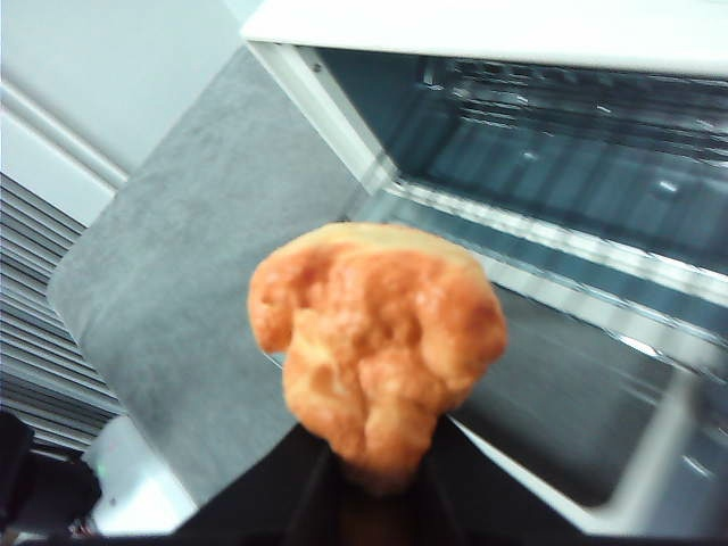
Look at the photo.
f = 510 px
What's the z-distance of the open oven near 478,23 from the camera? I need it in centimetres.
around 20.7 centimeters
depth from camera for the bread near 381,334
I need it in centimetres.
around 8.3 centimeters
Measure the straight-line distance from the open oven near 478,23 to the bread near 381,334. I need it in centimetres.
around 17.1 centimeters
From the camera's point of view, is the point at 643,413 more than 10 centimeters away?
yes
what is distance of the point at 298,360 to the camera
I need it in centimetres.
around 8.6 centimeters
what depth is the point at 582,412 at
I need it in centimetres.
around 30.5 centimeters
